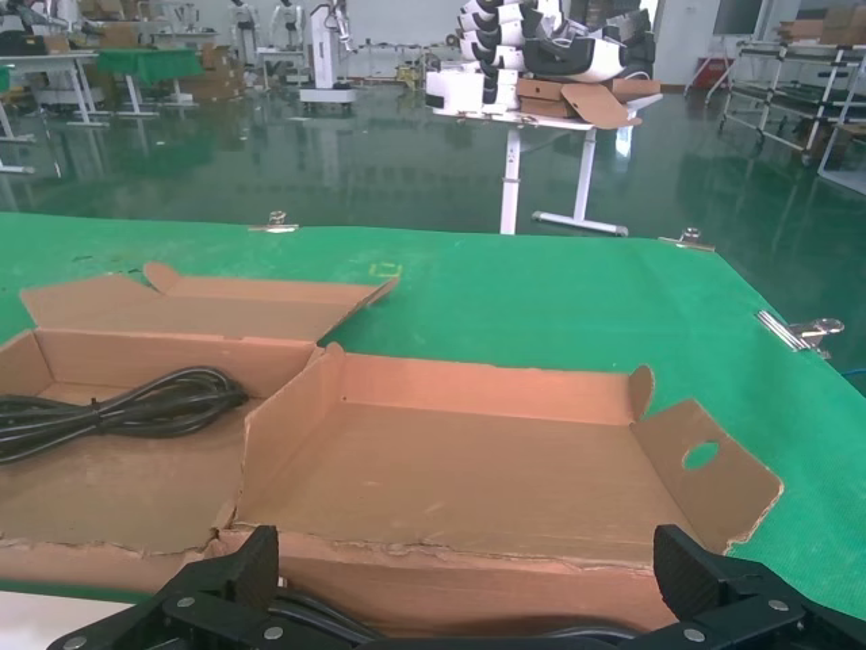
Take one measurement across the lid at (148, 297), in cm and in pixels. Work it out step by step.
True size ≈ 29.4 cm
Opposite edges: (22, 291), (357, 308)
Size in the image = √((357 − 22)² + (308 − 291)²) = 335 px
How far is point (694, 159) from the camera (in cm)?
375.4
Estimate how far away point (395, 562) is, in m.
0.240
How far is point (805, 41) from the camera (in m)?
3.857
